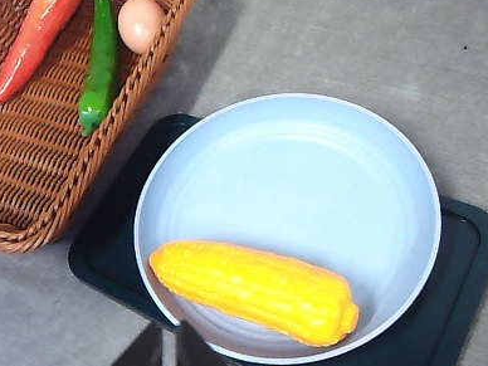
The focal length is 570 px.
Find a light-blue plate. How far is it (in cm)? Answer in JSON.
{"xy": [308, 177], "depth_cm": 41.0}
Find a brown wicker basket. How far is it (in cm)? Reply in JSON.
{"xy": [0, 175], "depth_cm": 48.2}
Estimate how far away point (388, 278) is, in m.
0.358
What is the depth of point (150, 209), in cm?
41.0
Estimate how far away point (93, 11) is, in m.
0.543
